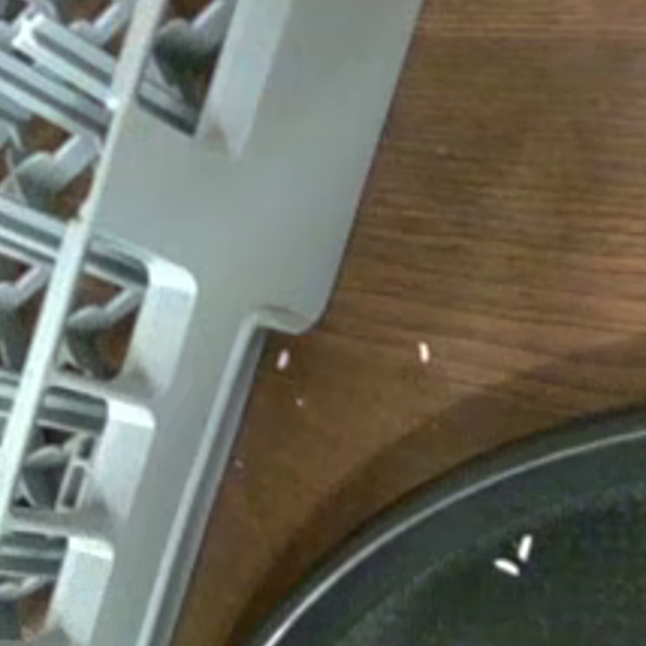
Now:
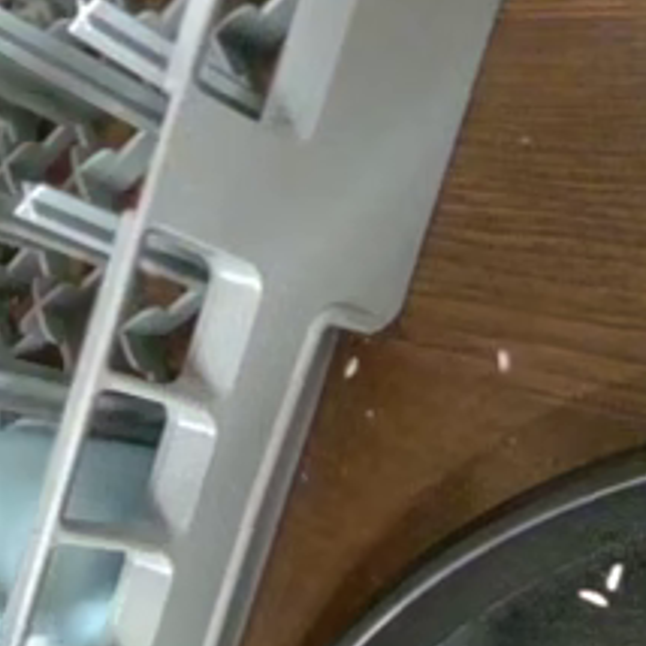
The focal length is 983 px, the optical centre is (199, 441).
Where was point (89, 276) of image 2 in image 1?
[25, 275]
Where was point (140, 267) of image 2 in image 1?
[83, 270]
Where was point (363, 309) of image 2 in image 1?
[290, 310]
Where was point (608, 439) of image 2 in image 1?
[516, 423]
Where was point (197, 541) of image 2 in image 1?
[137, 526]
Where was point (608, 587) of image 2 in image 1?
[519, 556]
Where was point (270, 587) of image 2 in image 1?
[207, 567]
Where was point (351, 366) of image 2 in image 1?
[282, 359]
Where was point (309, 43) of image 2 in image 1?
[241, 65]
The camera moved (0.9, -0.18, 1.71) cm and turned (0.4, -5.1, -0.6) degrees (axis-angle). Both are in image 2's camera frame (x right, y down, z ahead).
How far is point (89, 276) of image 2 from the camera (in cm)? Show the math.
In image 1: (25, 275)
Lens distortion: small
With the camera's turn undone = (25, 275) rotated by (-0.4, 5.1, 0.6) degrees = (116, 283)
Parallax in x = 116 - 89 = 27 px
Pixels from centre = 116 - 199 = -83 px
Depth = (focal length · move right - pixels from centre · move ahead) / parallax = (983 · 0.9 - (-83) · 1.71) / 27 = (884.7 - (-141.93)) / 27 = 1026.63 / 27 = 38.0 cm
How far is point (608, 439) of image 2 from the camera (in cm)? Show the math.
In image 1: (516, 423)
Lens distortion: small
With the camera's turn undone = (516, 423) rotated by (-0.4, 5.1, 0.6) degrees = (616, 433)
Parallax in x = 616 - 608 = 8 px, too small to triangulate
Depth ≈ 25.0 cm
